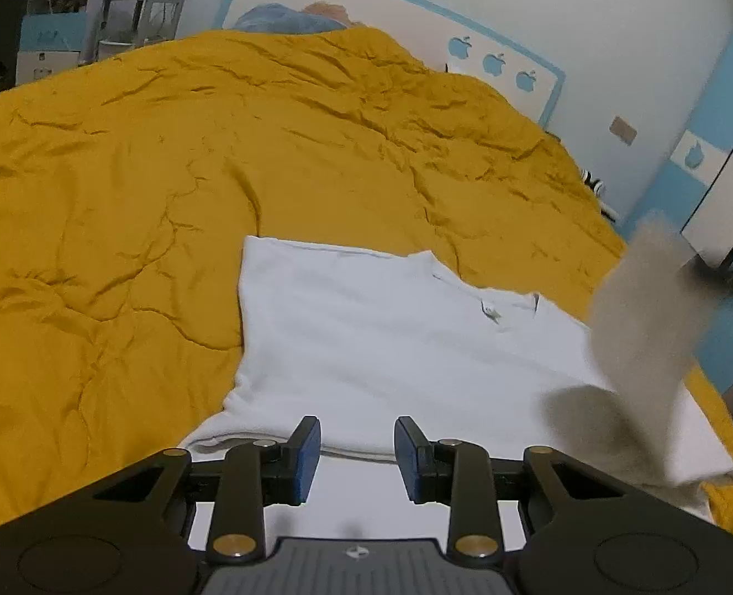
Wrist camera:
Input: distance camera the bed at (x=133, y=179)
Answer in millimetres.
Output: 398 millimetres
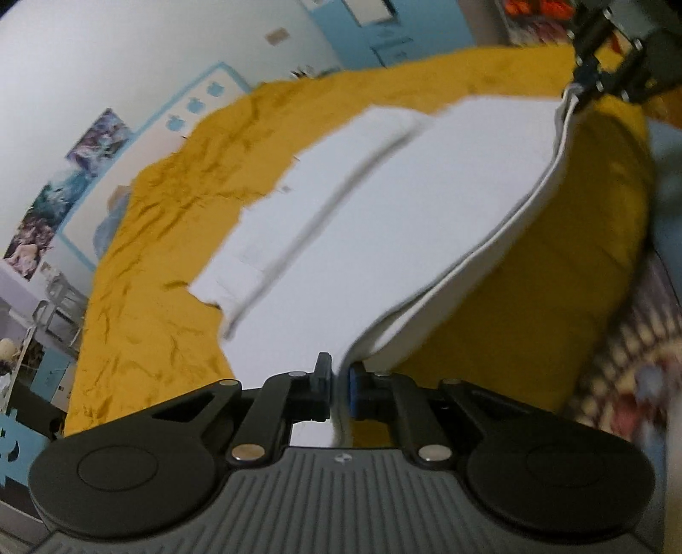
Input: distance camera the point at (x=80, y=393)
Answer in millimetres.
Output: 605 millimetres
